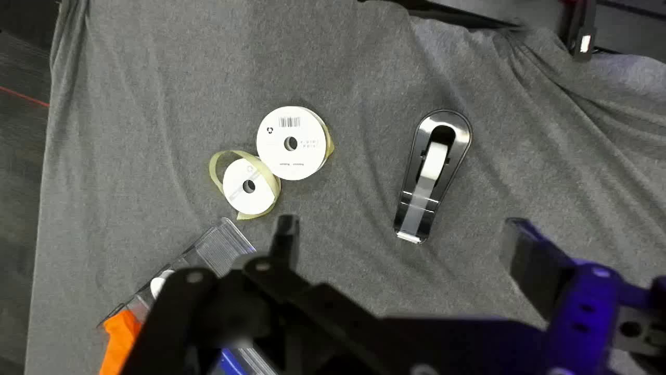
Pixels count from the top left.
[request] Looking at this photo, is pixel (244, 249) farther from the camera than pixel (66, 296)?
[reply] No
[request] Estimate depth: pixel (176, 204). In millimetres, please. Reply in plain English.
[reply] Roughly 627 mm.
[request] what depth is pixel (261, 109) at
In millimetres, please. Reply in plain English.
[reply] The camera is 556 mm from pixel (261, 109).
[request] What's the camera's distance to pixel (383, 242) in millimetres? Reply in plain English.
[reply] 552 mm, roughly.
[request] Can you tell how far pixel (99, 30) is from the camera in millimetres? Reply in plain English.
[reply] Looks like 596 mm.
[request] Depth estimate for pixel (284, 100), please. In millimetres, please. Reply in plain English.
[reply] Around 544 mm.
